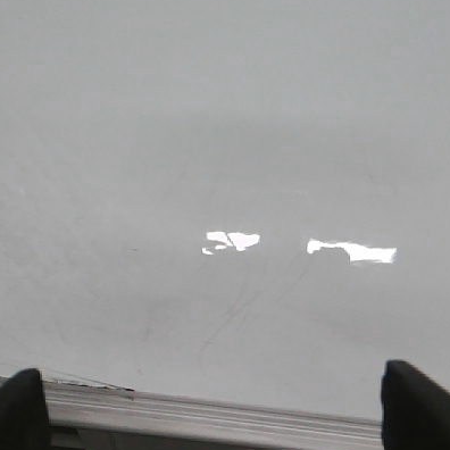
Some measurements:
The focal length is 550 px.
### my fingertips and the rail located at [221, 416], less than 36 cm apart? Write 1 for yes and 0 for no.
1

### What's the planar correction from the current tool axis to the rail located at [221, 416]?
0.4 cm to the right / 9.4 cm down

